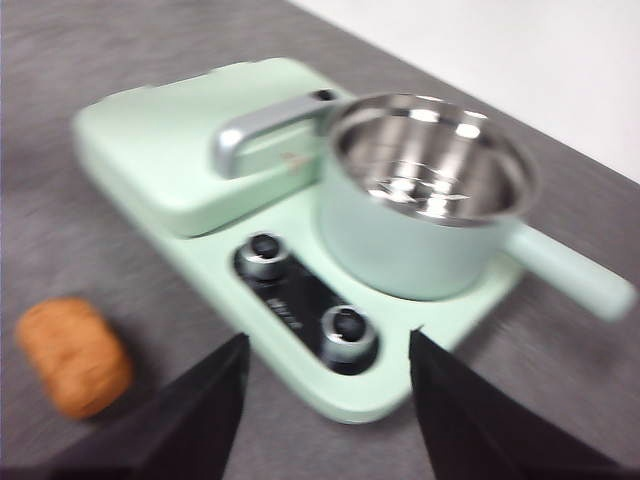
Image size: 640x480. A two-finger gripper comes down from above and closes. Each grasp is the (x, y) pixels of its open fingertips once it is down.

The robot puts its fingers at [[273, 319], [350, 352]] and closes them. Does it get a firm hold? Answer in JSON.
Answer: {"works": false, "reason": "finger_hits_object"}

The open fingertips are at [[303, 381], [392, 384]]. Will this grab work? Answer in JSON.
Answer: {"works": false, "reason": "misses"}

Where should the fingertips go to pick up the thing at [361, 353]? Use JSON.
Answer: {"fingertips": [[306, 323], [384, 353]]}

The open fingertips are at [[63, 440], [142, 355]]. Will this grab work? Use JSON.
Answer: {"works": true}

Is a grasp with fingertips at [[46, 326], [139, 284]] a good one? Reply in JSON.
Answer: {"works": false, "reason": "finger_hits_object"}

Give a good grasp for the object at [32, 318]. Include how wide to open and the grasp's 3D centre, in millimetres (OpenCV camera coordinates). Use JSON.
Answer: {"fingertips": [[25, 392], [127, 336]], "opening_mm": 68, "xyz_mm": [-170, 85, 310]}

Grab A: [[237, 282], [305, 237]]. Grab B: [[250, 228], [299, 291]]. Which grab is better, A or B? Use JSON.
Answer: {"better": "B", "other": "blocked"}

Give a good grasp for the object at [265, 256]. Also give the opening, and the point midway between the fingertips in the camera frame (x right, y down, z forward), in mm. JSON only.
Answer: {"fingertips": [[242, 232], [296, 290]], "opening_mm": 69, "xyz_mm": [-46, 16, 343]}

